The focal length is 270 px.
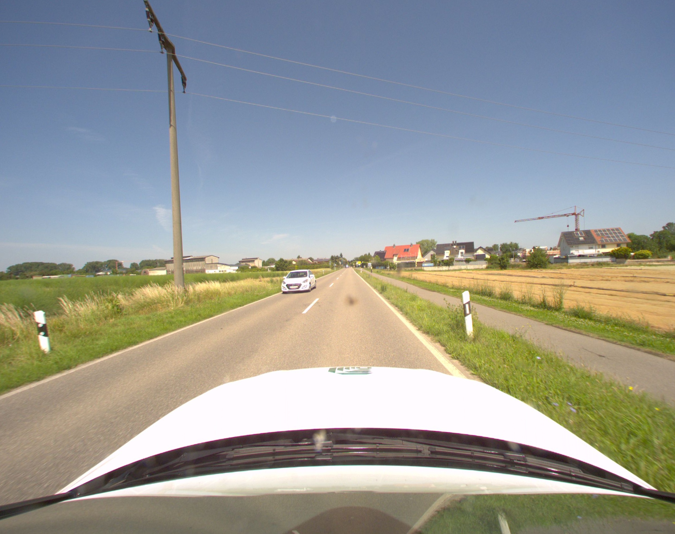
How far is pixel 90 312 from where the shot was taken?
29.6 feet

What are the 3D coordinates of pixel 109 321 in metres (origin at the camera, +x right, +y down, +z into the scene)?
(-7.56, 1.80, 9.14)

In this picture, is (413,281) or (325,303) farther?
(413,281)

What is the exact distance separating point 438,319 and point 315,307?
16.7 ft

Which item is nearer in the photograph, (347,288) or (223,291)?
(223,291)

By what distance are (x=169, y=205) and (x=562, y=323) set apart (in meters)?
15.4

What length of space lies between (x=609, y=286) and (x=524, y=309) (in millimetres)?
15740

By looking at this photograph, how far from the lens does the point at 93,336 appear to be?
6.74m

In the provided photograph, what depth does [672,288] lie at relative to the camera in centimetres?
1659

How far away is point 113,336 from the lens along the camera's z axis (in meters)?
6.79

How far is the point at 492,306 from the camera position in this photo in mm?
11499

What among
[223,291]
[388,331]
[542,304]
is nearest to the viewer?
[388,331]

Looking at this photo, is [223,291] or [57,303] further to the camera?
[223,291]

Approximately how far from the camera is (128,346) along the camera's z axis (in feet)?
19.4

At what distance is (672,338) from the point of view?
6.07 m

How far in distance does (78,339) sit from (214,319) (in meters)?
3.12

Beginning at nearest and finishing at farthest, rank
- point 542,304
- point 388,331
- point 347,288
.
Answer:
1. point 388,331
2. point 542,304
3. point 347,288

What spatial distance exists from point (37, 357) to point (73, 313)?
4930 mm

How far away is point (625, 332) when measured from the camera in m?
6.50

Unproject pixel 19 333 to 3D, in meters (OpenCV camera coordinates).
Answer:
(-8.02, 1.65, 7.02)

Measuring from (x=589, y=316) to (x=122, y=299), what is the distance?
16.7m

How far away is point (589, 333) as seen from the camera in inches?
269

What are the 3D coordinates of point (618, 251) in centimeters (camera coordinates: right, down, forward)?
(8058, -435, 7332)
